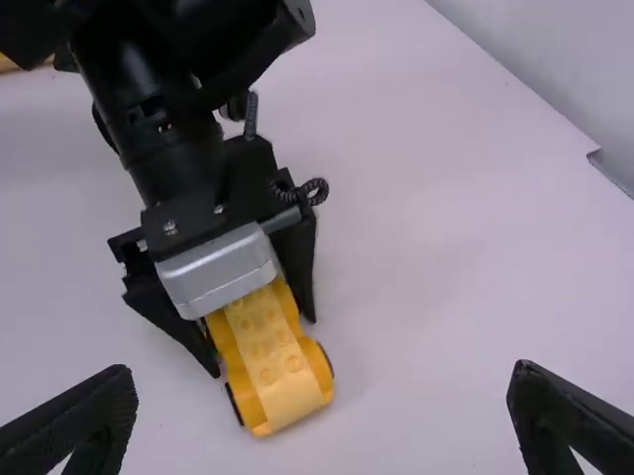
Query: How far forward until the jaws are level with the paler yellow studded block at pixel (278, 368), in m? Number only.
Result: 0.090
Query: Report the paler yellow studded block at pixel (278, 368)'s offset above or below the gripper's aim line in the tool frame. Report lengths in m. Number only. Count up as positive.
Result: -0.082
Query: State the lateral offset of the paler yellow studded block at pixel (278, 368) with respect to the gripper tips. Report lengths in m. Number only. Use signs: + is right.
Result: -0.023
